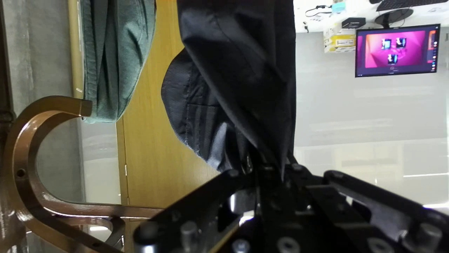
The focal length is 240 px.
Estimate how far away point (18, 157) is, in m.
0.284
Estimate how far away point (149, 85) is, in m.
2.129
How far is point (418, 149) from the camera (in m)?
2.279
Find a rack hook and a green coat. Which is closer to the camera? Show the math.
Rack hook: pixel (53, 105), depth ≈ 26.1 cm
Green coat: pixel (115, 59), depth ≈ 38.7 cm
Depths: 26.1 < 38.7
Closer: rack hook
